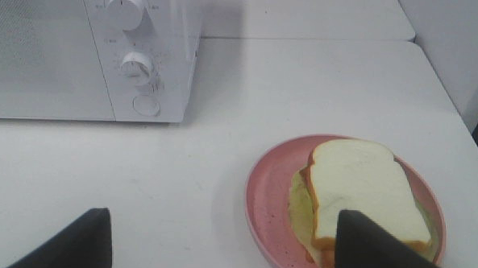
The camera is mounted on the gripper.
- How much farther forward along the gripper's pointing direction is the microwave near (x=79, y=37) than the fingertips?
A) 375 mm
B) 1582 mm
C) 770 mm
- A
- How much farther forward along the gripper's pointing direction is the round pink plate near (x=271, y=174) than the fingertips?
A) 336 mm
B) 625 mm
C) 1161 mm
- A
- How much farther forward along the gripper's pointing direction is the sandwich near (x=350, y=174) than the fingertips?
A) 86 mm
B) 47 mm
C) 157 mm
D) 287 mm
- D
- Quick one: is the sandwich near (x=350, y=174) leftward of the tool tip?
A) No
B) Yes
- A
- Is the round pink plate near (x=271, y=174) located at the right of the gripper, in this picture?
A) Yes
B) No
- A
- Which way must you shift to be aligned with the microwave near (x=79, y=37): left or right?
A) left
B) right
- A
